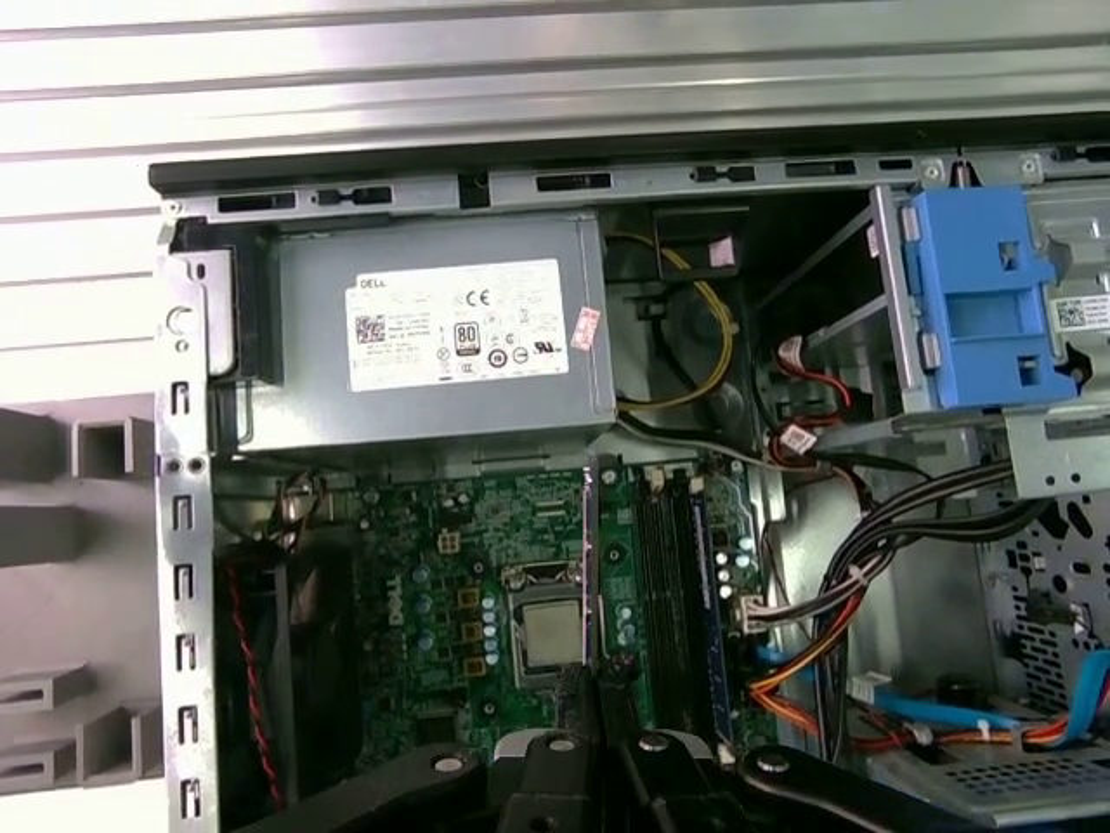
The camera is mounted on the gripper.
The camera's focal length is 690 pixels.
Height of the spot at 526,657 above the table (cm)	1.9
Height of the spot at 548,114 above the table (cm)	0.0
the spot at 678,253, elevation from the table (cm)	14.7
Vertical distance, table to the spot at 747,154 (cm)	16.6
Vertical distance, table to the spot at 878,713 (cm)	5.4
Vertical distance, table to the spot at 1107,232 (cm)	16.1
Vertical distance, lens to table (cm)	39.8
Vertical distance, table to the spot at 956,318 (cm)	16.4
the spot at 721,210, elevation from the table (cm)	15.8
